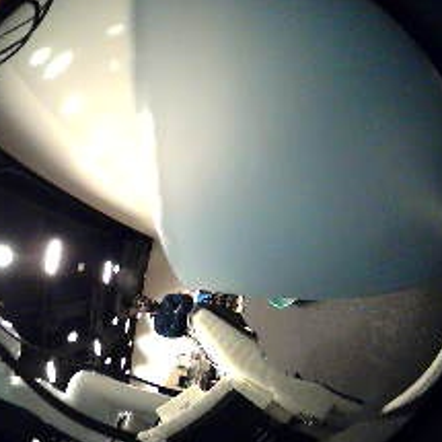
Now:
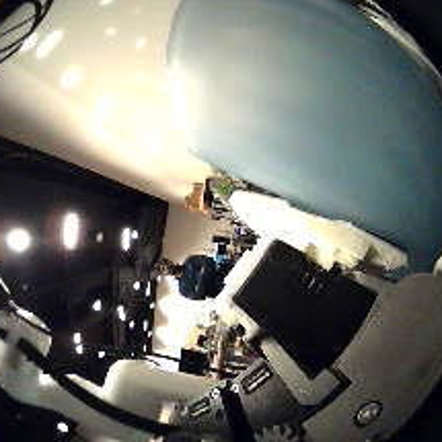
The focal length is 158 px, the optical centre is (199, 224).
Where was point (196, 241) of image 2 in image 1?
[177, 280]
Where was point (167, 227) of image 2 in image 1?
[149, 263]
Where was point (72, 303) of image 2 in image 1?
[48, 330]
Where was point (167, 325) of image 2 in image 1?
[147, 365]
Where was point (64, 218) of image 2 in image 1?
[48, 242]
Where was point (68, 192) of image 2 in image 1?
[54, 215]
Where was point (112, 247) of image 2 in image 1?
[93, 279]
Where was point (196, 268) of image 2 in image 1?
[173, 305]
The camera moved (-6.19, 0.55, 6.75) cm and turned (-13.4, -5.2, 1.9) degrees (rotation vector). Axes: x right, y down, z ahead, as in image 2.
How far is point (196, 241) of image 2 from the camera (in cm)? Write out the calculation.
Same point in image 1: (177, 280)
Lens distortion: small
Corrected for the turn = (177, 280) rotated by (13.4, 5.2, -1.9) degrees = (193, 241)
Disparity in x = 193 - 196 = -3 px, too small to triangulate
Depth ≈ 557.9 cm
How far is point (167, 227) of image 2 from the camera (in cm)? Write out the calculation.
Same point in image 1: (149, 263)
Lens distortion: small
Corrected for the turn = (149, 263) rotated by (13.4, 5.2, -1.9) degrees = (166, 226)
Disparity in x = 166 - 167 = -1 px, too small to triangulate
Depth ≈ 586.2 cm
